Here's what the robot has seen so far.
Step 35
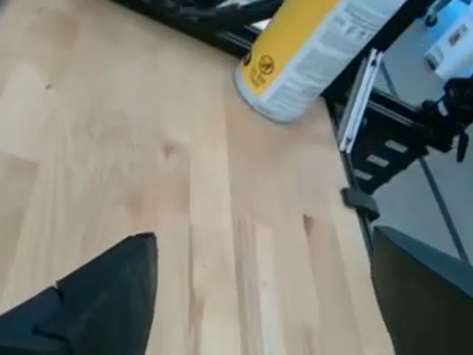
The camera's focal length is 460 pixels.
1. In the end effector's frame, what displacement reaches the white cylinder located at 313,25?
92 mm right, 27 mm up, 428 mm forward
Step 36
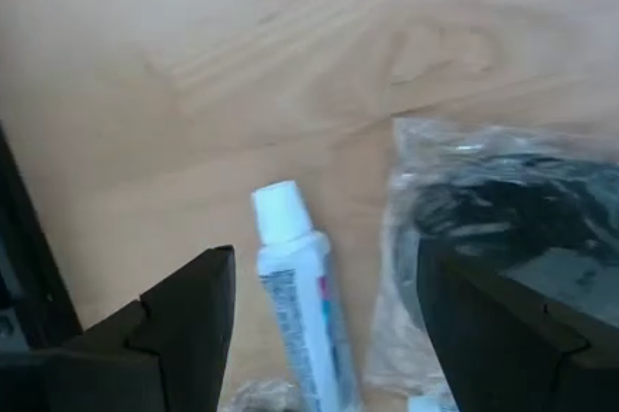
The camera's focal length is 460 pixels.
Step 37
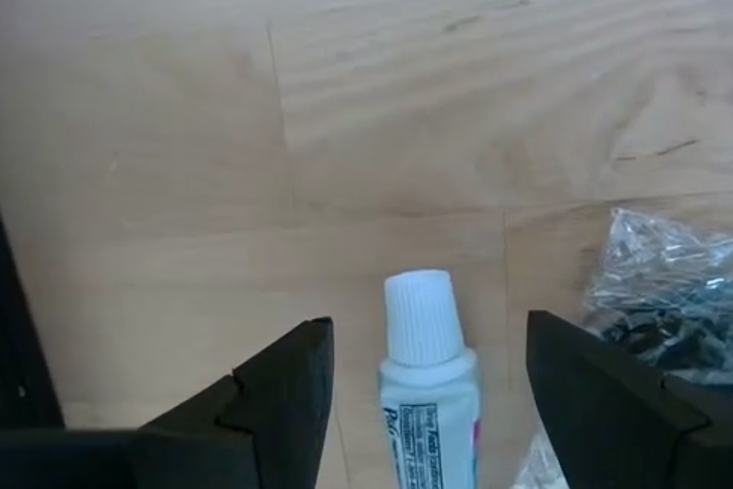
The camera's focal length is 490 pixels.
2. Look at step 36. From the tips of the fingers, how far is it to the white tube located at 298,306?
49 mm
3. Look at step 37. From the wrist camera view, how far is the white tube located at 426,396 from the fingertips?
15 mm
